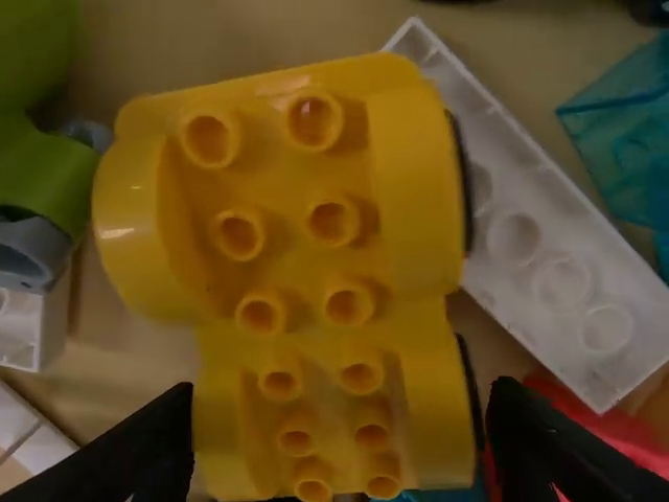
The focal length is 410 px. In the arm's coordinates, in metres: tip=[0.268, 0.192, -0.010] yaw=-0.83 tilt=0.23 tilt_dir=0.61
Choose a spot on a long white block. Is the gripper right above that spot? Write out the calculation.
Long white block: at (544, 241)
Where the gripper would land: (345, 403)
Error right in the image ≈ 0.046 m
Error up in the image ≈ 0.037 m
Image right, in the arm's axes = (cos(yaw), sin(yaw)) = (cos(-0.83), sin(-0.83)) = (0.675, -0.738)
Image up, in the arm's axes = (-sin(yaw), cos(yaw)) = (0.738, 0.675)
Move = error right × image right + error up × image up = 0.046 × (0.675, -0.738) + 0.037 × (0.738, 0.675) = (0.058, -0.009) m
Target = tip + move = (0.268, 0.192) + (0.058, -0.009) = (0.326, 0.183) m
Length of the move = √(0.058² + (-0.009)²) = 0.059 m
Lined up (within 0.02 m)? 0.059 ≥ 0.02, so no
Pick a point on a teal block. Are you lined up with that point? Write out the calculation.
Teal block: at (627, 136)
Where the gripper would land: (345, 403)
Error right in the image ≈ 0.062 m
Error up in the image ≈ 0.060 m
Image right, in the arm's axes = (cos(yaw), sin(yaw)) = (cos(-0.83), sin(-0.83)) = (0.675, -0.738)
Image up, in the arm's axes = (-sin(yaw), cos(yaw)) = (0.738, 0.675)
Move = error right × image right + error up × image up = 0.062 × (0.675, -0.738) + 0.060 × (0.738, 0.675) = (0.086, -0.005) m
Target = tip + move = (0.268, 0.192) + (0.086, -0.005) = (0.354, 0.187) m
Length of the move = √(0.086² + (-0.005)²) = 0.086 m
Lined up (within 0.02 m)? 0.086 ≥ 0.02, so no
